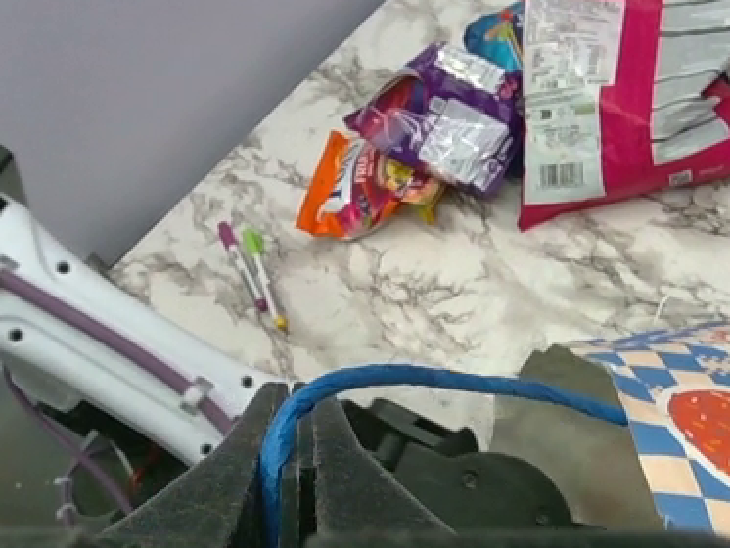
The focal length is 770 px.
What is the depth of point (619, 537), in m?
0.033
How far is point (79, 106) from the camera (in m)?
0.829
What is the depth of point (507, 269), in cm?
62.6
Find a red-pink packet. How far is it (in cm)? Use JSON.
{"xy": [640, 10], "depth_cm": 59.6}
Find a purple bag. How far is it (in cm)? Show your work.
Pixel: (445, 118)
Edge pixels: (386, 85), (517, 143)
Size in pixels = √((517 - 386)² + (143 - 85)²) = 143 px
Physical size ≈ 12.9 cm
Distance = focal length × physical size / size in pixels = 770 × 12.9 / 143 = 69.5 cm
